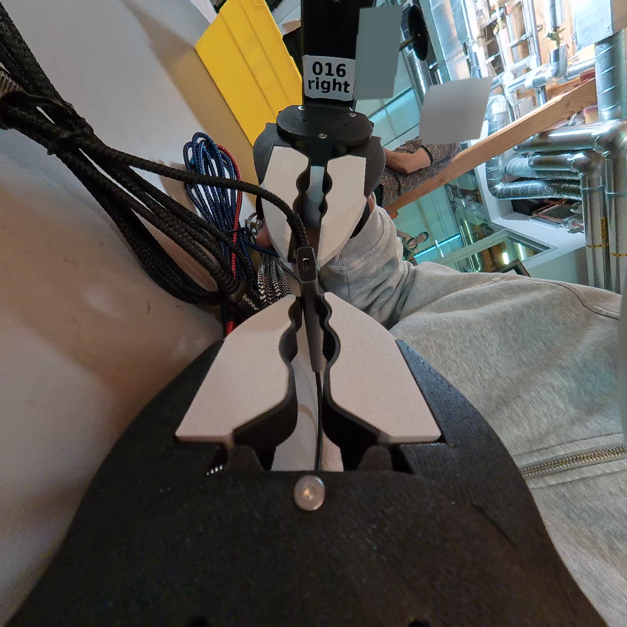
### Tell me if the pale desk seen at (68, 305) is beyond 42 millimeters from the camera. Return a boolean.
True

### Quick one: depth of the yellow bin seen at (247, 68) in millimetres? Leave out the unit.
340

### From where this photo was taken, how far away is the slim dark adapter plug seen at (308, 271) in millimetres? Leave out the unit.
120

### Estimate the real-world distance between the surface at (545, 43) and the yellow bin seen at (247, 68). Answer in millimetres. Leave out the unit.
4259

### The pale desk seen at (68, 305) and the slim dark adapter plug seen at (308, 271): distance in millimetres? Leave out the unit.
93

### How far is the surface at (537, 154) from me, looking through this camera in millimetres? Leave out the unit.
2651

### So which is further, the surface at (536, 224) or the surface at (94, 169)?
surface at (536, 224)

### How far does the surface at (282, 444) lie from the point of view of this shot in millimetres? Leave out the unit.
175

